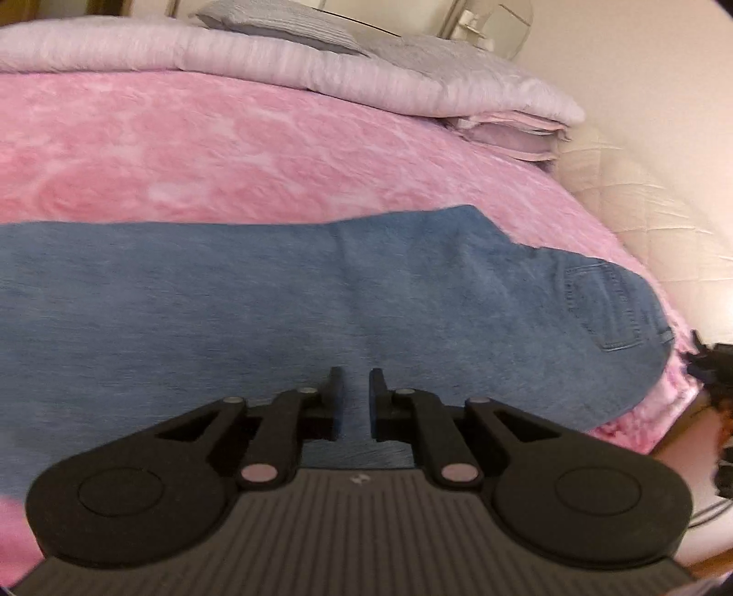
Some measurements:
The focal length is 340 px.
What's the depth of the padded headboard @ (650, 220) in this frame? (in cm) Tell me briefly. Relative to the camera, the padded headboard @ (650, 220) sits at a depth of 73.4 centimetres.
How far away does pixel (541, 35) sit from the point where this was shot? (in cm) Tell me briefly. The camera sees pixel (541, 35) at a depth of 118.4 centimetres.
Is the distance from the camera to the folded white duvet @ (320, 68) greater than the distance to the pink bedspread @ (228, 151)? yes
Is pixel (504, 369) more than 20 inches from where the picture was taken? no
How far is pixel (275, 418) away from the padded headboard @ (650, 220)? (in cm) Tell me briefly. The estimated distance from the padded headboard @ (650, 220) to pixel (275, 418) is 112.1 centimetres.
